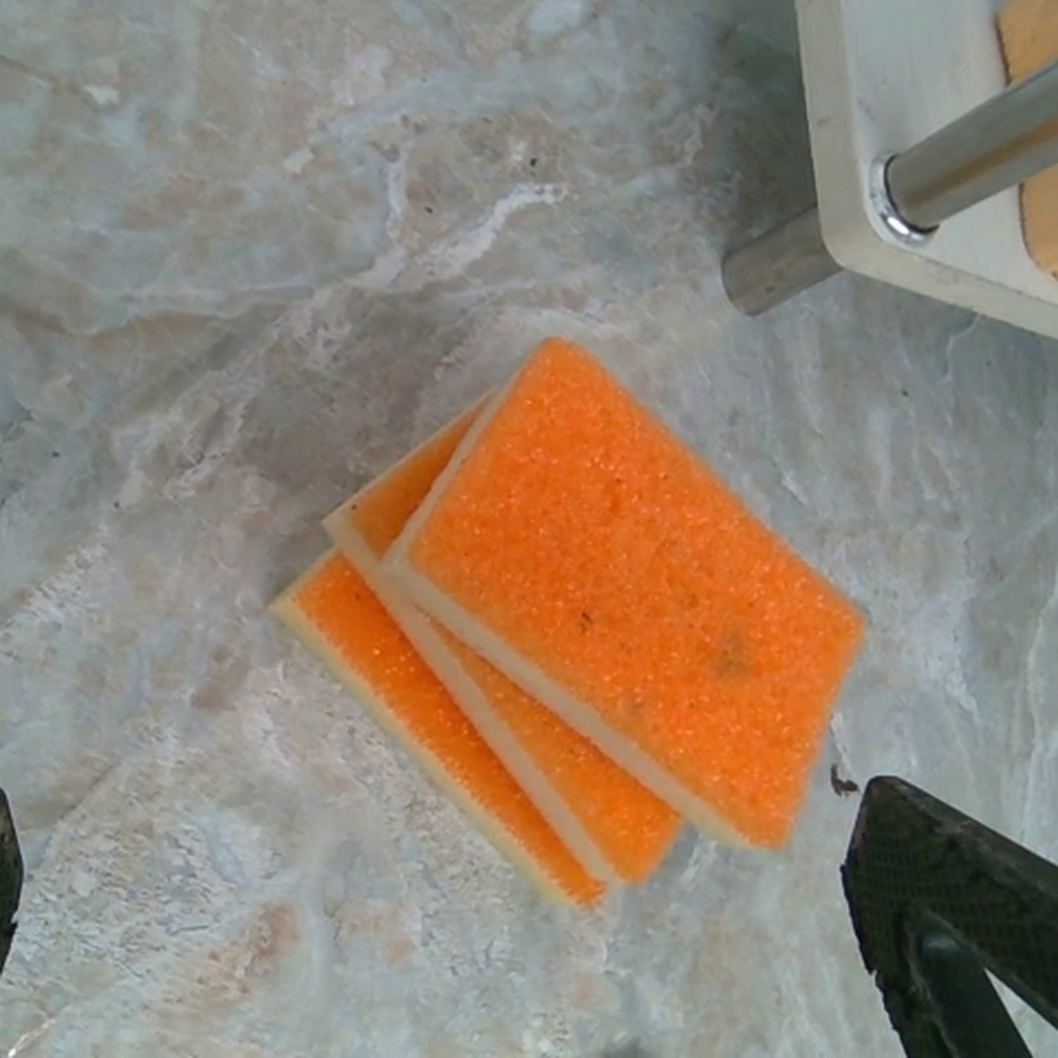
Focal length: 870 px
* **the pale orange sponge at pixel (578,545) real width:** 6.9 centimetres
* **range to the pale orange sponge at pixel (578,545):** 19.0 centimetres
